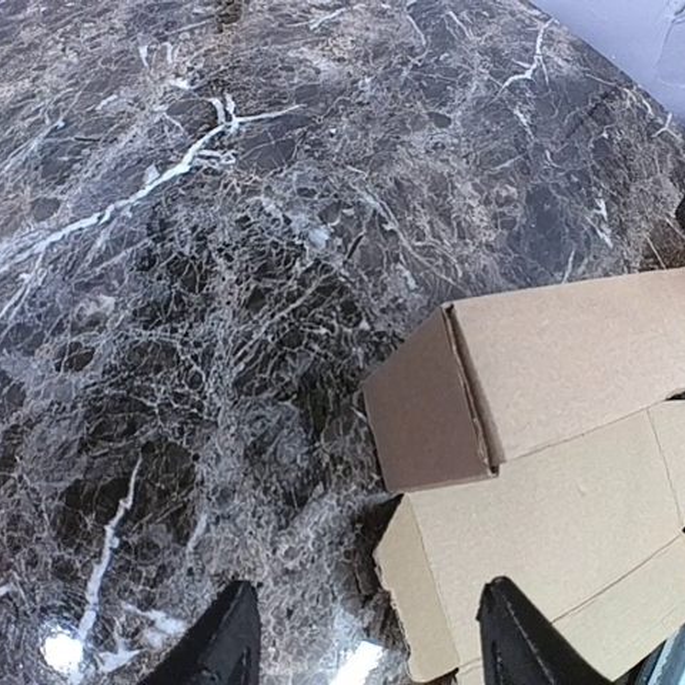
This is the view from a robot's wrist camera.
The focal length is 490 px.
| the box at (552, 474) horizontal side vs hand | right |
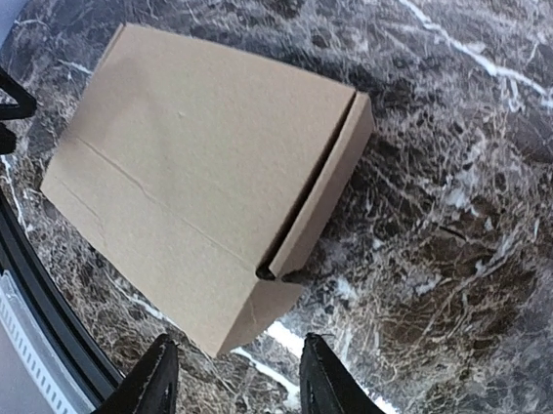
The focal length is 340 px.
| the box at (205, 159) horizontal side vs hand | left |
